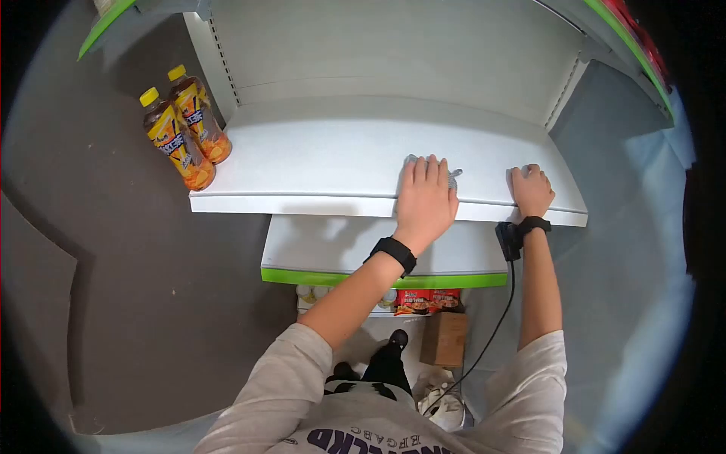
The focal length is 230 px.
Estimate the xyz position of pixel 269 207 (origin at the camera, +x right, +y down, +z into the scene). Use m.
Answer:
(-0.132, -0.025, 0.379)

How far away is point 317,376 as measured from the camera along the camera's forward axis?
0.226 metres

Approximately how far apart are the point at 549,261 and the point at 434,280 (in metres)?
0.510

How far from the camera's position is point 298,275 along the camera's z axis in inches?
29.79

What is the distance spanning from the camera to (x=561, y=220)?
40.2 cm

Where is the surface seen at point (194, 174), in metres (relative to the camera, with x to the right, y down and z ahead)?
(-0.272, -0.084, 0.342)

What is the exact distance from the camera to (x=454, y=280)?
71.2 cm

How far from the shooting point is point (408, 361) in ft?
3.822

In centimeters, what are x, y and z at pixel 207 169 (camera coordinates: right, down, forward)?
(-25.5, -9.7, 36.1)

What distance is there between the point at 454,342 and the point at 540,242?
3.132 ft

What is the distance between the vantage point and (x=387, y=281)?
0.294 meters

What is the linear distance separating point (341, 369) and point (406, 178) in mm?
1364

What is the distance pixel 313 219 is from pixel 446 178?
54.3cm

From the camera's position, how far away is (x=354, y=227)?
31.41 inches

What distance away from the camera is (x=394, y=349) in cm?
121.6

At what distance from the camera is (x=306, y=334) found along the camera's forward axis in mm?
258
